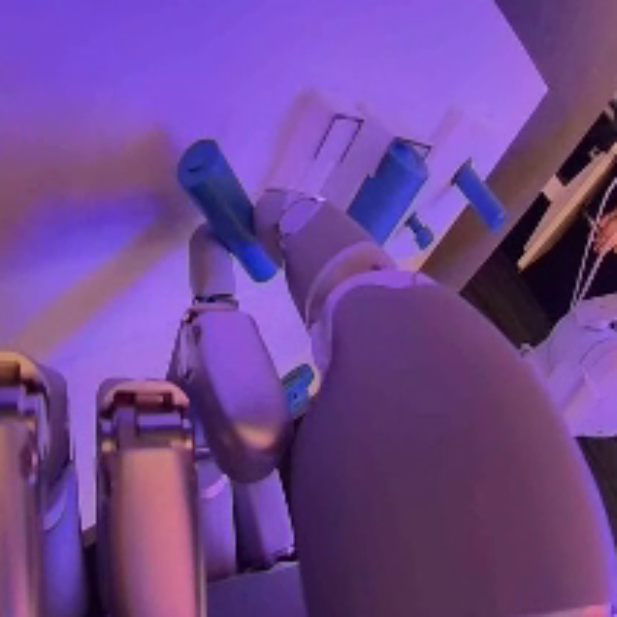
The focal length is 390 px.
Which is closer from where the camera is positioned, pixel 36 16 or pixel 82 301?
pixel 36 16

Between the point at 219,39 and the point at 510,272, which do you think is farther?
the point at 510,272

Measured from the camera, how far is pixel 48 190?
9.1 cm

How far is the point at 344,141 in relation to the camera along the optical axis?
149mm

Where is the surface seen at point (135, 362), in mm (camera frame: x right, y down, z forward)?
(-82, 20, 175)

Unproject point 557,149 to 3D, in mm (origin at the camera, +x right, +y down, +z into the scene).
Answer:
(366, -191, 499)

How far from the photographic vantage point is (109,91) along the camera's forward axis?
0.087 meters

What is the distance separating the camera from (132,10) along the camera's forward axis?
0.254ft

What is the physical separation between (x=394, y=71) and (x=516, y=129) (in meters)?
0.219

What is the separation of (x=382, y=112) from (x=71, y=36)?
0.439 feet

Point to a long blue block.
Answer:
(225, 205)

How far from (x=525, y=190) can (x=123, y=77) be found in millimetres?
583

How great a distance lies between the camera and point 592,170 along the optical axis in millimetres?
1340

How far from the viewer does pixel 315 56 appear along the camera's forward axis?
125 millimetres

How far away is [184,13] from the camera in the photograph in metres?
0.087

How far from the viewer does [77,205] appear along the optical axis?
3.97 inches

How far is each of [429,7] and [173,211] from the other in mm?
121

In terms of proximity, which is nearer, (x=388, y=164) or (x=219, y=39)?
(x=219, y=39)
